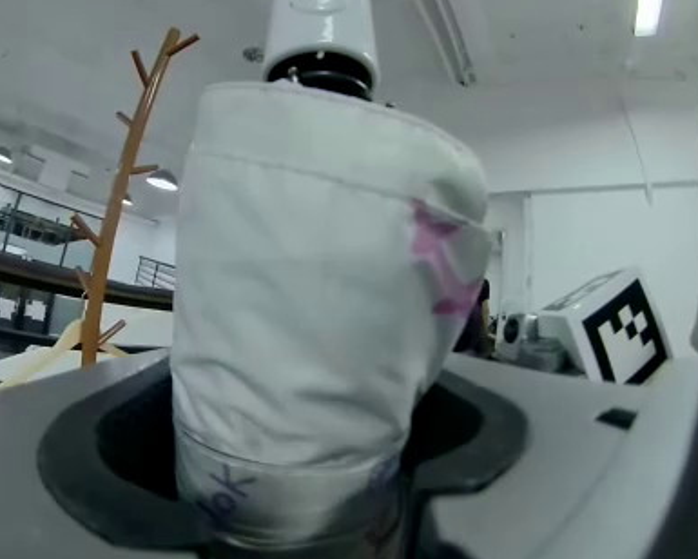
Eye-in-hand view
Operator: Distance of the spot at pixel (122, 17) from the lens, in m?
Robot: 1.348 metres.
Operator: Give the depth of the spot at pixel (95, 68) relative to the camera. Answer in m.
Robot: 1.835 metres.
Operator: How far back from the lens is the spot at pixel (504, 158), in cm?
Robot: 229.9 centimetres.
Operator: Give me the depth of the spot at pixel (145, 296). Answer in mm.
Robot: 799 millimetres.
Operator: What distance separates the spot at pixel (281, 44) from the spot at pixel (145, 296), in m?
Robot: 1.008 metres.
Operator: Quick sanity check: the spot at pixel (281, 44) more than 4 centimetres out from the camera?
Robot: Yes.
